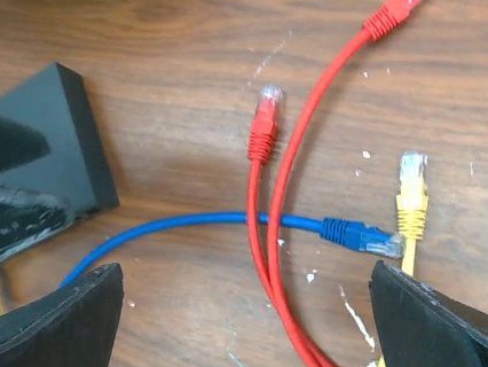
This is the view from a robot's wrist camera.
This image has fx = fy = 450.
(1) Ranked by vertical place in the image, with rank 1 nearest the top edge, which of the yellow plug at x=414, y=189 or the red plug at x=398, y=6 has the higher-numbered rank?
[A] the yellow plug
[B] the red plug
Solution: A
(2) Would at least one of these be false in the camera view: 'the red plug at x=398, y=6 is left of the gripper', 'the gripper is right of the red plug at x=398, y=6'?
[A] no
[B] yes
Solution: B
(3) With y measured upward from the image's bottom edge, is the y of the red plug at x=398, y=6 greater than the y of the yellow plug at x=414, y=189?
[A] no
[B] yes
Solution: B
